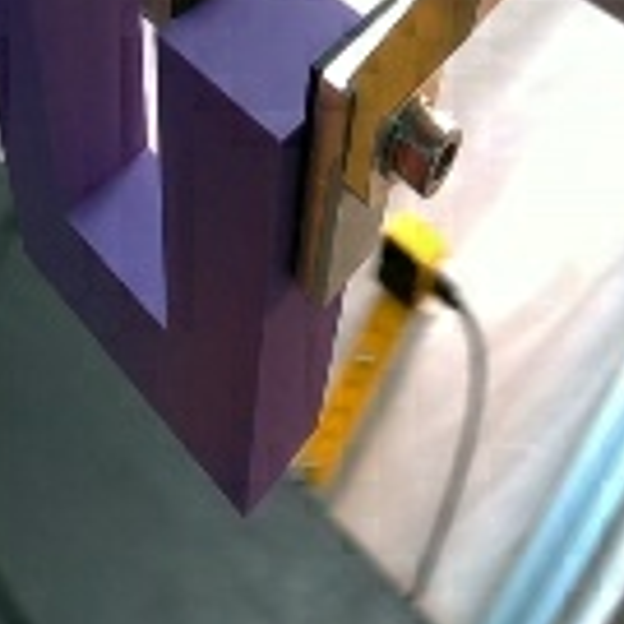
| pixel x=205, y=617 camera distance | 489 mm. |
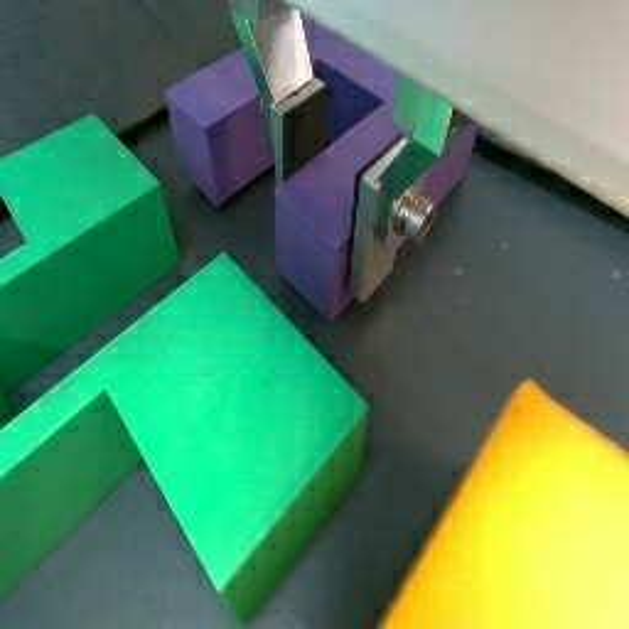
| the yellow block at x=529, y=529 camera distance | 71 mm. |
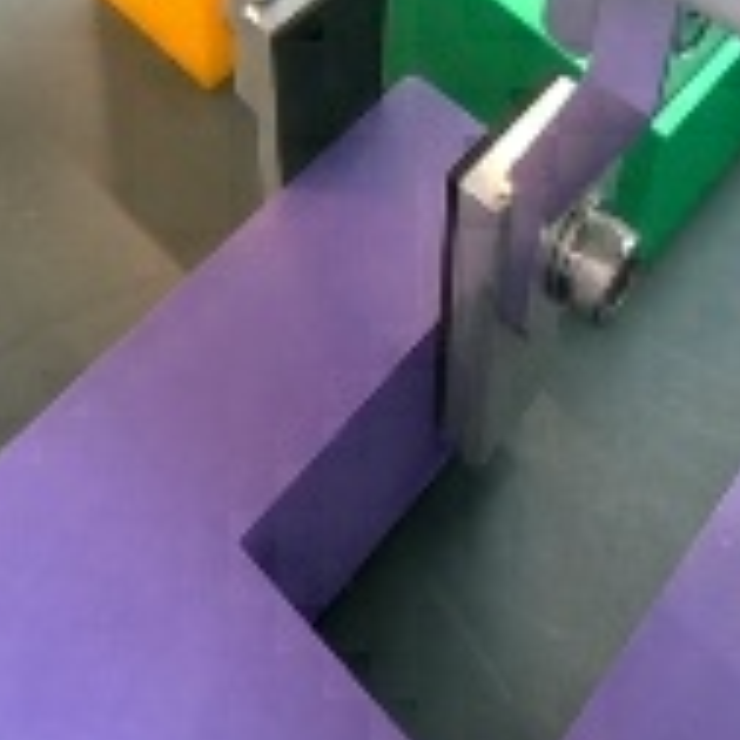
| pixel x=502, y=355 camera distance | 137 mm. |
